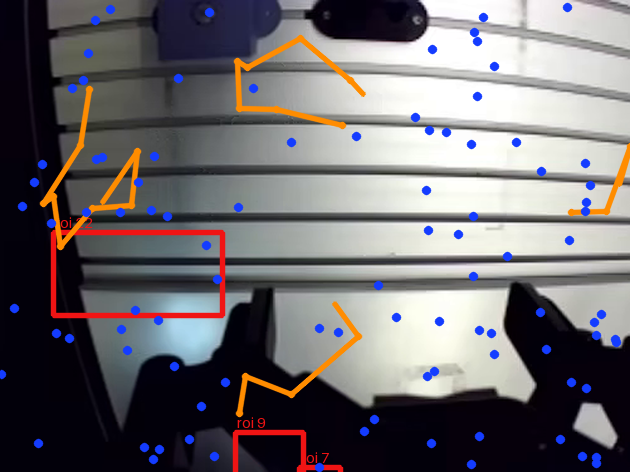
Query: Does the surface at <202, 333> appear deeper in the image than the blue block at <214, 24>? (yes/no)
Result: yes
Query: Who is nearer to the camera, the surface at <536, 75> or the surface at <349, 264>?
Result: the surface at <536, 75>
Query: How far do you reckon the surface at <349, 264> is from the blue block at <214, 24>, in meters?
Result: around 0.283 m
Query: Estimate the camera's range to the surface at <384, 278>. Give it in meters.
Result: around 0.522 m
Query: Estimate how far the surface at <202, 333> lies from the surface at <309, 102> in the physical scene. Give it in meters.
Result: around 0.279 m
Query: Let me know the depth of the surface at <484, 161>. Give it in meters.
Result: around 0.471 m
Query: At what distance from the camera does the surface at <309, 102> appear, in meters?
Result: around 0.441 m
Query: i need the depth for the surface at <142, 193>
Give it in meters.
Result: around 0.471 m
